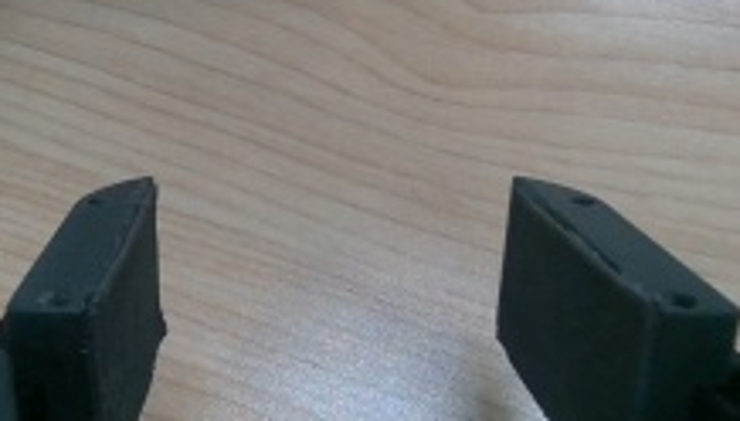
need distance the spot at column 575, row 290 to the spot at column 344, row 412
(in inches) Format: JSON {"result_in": 1.9}
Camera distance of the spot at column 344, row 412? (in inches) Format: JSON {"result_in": 4.7}
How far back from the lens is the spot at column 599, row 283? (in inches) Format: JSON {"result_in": 3.1}
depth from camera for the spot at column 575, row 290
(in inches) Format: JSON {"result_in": 3.3}
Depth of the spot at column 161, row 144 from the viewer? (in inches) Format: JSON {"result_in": 5.8}
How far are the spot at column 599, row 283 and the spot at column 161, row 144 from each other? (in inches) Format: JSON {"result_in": 3.8}
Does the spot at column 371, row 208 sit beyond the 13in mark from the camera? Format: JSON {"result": false}
